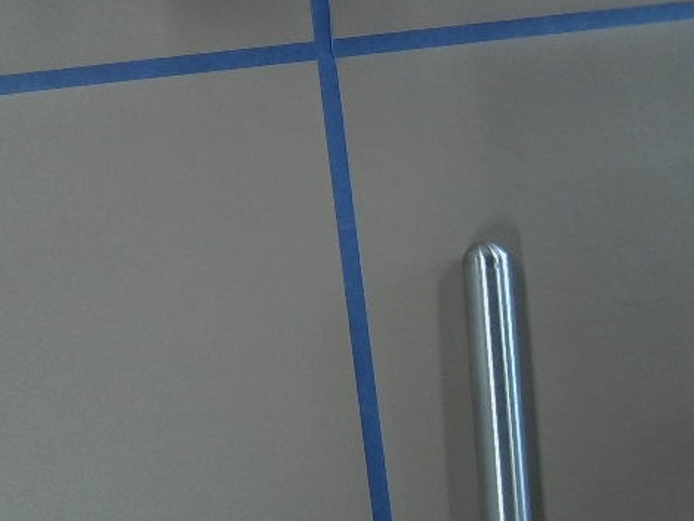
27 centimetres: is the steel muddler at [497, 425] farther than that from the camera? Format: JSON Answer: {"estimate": true}
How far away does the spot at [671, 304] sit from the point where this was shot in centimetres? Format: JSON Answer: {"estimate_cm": 37.7}
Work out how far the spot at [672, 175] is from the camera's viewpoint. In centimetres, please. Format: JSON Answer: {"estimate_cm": 37.5}
